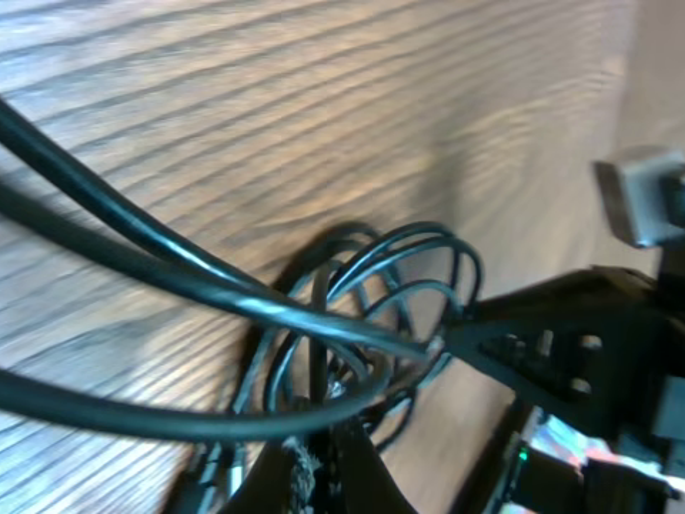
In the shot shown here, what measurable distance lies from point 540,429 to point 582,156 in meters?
0.35

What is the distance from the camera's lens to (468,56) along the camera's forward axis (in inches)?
10.27

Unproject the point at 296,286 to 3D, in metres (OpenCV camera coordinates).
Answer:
(-0.018, 0.011, 0.176)

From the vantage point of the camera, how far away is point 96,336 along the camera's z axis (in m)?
0.12

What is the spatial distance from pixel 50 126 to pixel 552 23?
400mm

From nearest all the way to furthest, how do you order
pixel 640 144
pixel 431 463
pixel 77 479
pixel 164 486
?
pixel 77 479, pixel 164 486, pixel 431 463, pixel 640 144

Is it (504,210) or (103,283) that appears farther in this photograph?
(504,210)

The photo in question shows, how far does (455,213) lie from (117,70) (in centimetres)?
22.7

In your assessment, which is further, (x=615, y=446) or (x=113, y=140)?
(x=615, y=446)

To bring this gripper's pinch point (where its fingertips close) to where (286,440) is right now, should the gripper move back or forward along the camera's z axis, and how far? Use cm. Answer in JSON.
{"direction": "back", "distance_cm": 2.3}

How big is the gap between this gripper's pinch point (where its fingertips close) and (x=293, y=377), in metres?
0.10

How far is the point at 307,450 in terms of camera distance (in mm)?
75

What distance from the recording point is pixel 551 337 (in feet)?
0.73

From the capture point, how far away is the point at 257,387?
169 millimetres

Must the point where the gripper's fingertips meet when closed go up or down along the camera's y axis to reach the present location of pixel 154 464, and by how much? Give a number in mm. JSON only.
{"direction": "down", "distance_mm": 30}

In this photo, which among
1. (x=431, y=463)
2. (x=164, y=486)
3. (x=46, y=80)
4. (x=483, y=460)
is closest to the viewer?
(x=46, y=80)

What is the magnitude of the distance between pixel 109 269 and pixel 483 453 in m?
0.49

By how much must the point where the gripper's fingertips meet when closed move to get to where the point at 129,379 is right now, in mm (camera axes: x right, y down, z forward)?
(-55, 0, 31)

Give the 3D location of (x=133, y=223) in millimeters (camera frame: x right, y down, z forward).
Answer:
(-51, -8, 111)

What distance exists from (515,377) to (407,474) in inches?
5.92

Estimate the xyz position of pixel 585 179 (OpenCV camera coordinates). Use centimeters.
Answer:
(34.3, -11.0, 66.1)

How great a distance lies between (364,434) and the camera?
0.08m

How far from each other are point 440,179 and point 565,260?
0.49m

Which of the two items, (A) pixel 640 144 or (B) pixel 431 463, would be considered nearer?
(B) pixel 431 463

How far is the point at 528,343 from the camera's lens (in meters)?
0.22

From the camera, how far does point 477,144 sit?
300 millimetres

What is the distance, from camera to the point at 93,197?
103 mm
